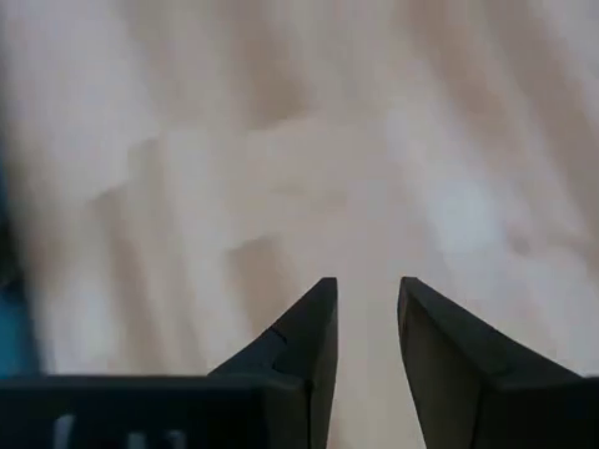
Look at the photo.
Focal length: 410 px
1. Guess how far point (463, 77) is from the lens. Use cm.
26cm
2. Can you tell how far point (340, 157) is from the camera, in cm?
27cm
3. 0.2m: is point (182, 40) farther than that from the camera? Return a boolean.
true
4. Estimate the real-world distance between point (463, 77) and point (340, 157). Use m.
0.10m
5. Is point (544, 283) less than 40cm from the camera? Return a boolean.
true
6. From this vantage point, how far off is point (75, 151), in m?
0.33m
